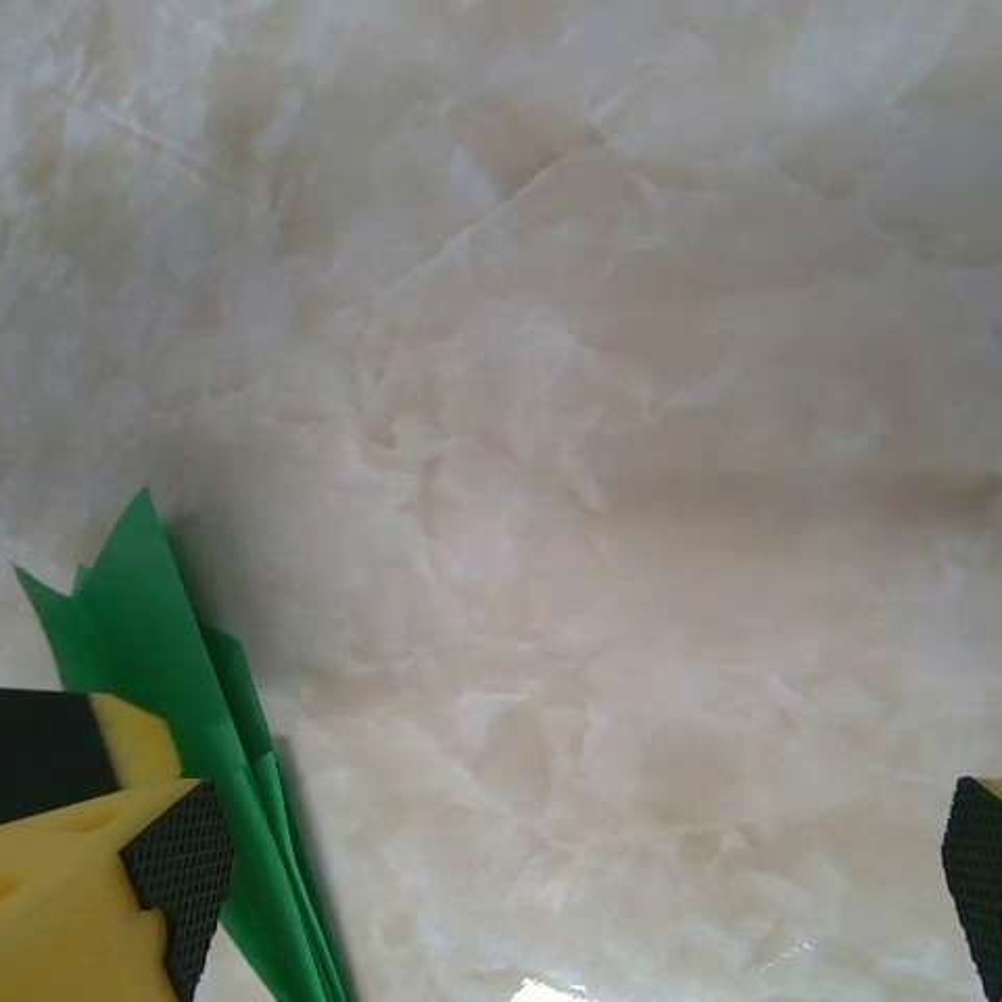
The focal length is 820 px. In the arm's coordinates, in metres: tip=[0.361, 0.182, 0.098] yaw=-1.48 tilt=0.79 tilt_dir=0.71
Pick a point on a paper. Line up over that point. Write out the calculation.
Paper: pixel (128, 637)
Going straight down, the gripper lands at: (804, 744)
Gap right in the picture: about -0.220 m
Gap up in the picture: about 0.023 m
Picture right, in the arm's axes = (cos(yaw), sin(yaw)) = (cos(-1.48), sin(-1.48)) = (0.091, -0.996)
Picture up, in the arm's axes = (-sin(yaw), cos(yaw)) = (0.996, 0.091)
Move = gap right * picture right + gap up * picture up = -0.220 * (0.091, -0.996) + 0.023 * (0.996, 0.091) = (0.003, 0.221) m
Target = tip + move = (0.361, 0.182) + (0.003, 0.221) = (0.364, 0.403) m
Distance to move = sqrt(0.003^2 + 0.221^2) = 0.221 m
Lined up to begin with (within 0.02 m)? 0.221 >= 0.02, so no
